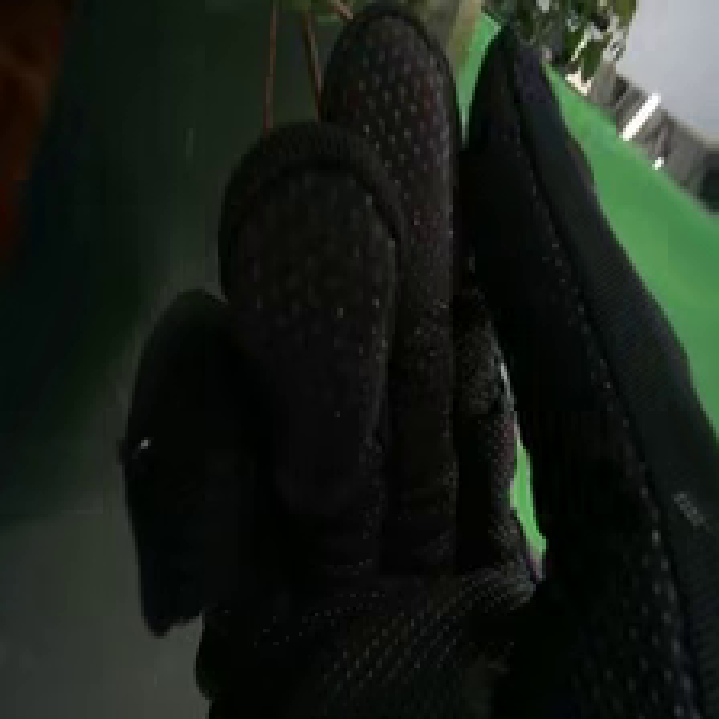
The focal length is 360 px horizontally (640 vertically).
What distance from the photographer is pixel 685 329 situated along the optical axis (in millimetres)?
1191

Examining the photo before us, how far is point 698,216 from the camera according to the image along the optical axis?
45.11 inches

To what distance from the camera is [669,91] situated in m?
2.365

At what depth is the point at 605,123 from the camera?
116.6 centimetres
